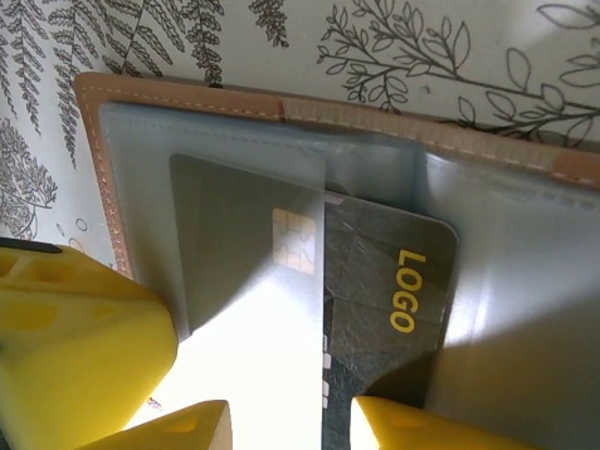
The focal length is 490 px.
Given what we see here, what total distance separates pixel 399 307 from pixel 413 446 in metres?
0.022

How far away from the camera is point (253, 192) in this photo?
9.2cm

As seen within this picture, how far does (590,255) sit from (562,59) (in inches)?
0.97

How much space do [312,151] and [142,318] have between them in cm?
5.3

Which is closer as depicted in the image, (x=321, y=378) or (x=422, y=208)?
(x=422, y=208)

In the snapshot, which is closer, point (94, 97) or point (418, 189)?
point (418, 189)

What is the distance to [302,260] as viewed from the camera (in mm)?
91

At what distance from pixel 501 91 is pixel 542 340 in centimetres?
3.5

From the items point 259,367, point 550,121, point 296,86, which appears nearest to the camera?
point 550,121

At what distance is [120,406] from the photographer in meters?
0.100

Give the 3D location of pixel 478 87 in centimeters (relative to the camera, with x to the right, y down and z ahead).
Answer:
(2.4, -1.9, 6.7)

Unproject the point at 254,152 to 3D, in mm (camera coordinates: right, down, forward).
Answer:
(-8, -13, 89)

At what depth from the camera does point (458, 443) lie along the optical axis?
0.071 metres

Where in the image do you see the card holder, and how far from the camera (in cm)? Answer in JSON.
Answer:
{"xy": [484, 141], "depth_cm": 6.8}

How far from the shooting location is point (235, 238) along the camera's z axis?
3.95 inches

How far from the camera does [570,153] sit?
0.062m

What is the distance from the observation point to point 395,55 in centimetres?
7.2

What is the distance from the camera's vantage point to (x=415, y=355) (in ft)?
0.274
